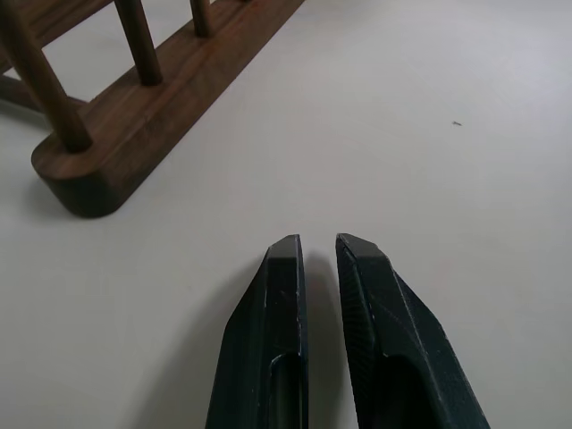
Question: What distance is pixel <28, 211> from the camera at in cm? Number only.
Answer: 11.9

Question: Can you tell how far pixel <76, 230> is from the camera in cm? Number only.
Answer: 11.6

Question: What distance is pixel <417, 244> from the camera at in cm? Number only.
Answer: 11.5

Question: whether pixel <126, 407> is farther from the viewer than pixel <171, 224>
Return a boolean.
Answer: False

Question: Pixel <189, 137> is how far from the camera in cm? Number only.
Answer: 14.3

Question: What is the distance between the camera and pixel <168, 104> in cm? Number only.
Answer: 12.4

